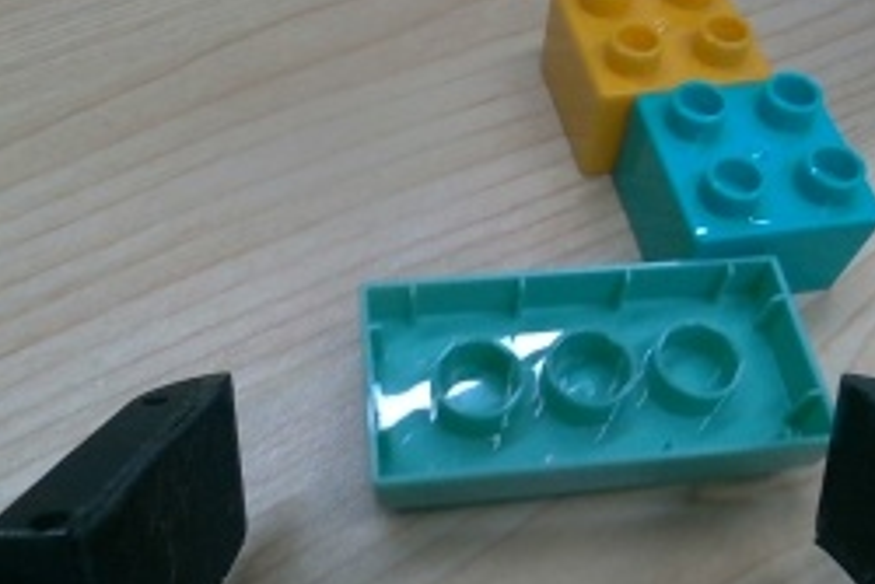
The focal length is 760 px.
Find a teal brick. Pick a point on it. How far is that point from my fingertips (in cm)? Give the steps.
Where the fingertips would meet: at (523, 425), depth ~ 11.4 cm
Teal brick: at (621, 375), depth ~ 11.1 cm
Ahead = object depth - fingertip depth = 11.1 - 11.4 = -0.3 cm
Right of the fingertips ~ 1.4 cm
Down from the fingertips ~ -0.7 cm
Straight-line distance = sqrt(ahead**2 + right**2 + down**2) = sqrt((-0.3)**2 + 1.4**2 + (-0.7)**2) = 1.6 cm
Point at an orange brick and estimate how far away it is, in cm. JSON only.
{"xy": [645, 29], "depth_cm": 12.9}
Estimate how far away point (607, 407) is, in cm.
10.5
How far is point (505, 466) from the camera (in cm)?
9.8
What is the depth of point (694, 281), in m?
0.116
